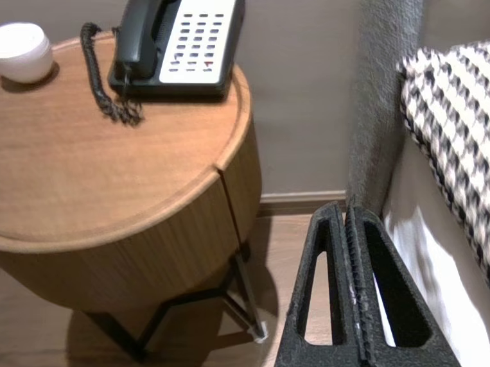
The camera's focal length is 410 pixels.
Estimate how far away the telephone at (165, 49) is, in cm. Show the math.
Actual size ≈ 14.6 cm
Endpoints: (115, 49), (235, 49)
Size in pixels = 235 - 115 = 120 px
Distance = focal length * actual size / size in pixels = 410 * 14.6 / 120 = 49.9 cm
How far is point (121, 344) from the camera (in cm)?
83.9
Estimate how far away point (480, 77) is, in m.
0.372
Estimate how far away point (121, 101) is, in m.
0.541
